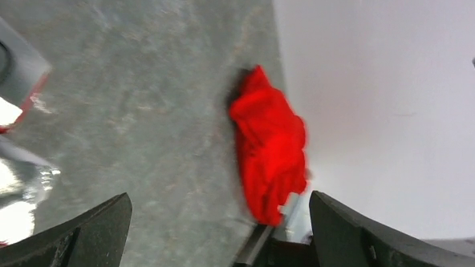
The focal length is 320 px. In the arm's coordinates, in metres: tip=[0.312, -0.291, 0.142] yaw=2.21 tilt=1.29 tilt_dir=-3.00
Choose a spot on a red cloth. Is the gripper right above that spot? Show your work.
Red cloth: at (270, 152)
Where the gripper would land: (56, 201)
Offset right in the image ≈ 0.305 m
Offset up in the image ≈ 0.071 m
Image right, in the arm's axes = (cos(yaw), sin(yaw)) = (cos(2.21), sin(2.21)) = (-0.597, 0.803)
Image up, in the arm's axes = (-sin(yaw), cos(yaw)) = (-0.803, -0.597)
Move = offset right × image right + offset up × image up = 0.305 × (-0.597, 0.803) + 0.071 × (-0.803, -0.597) = (-0.239, 0.203) m
Target = tip + move = (0.312, -0.291) + (-0.239, 0.203) = (0.073, -0.088) m
Length of the move = √((-0.239)² + 0.203²) = 0.314 m
Lined up (within 0.02 m)? 0.314 ≥ 0.02, so no
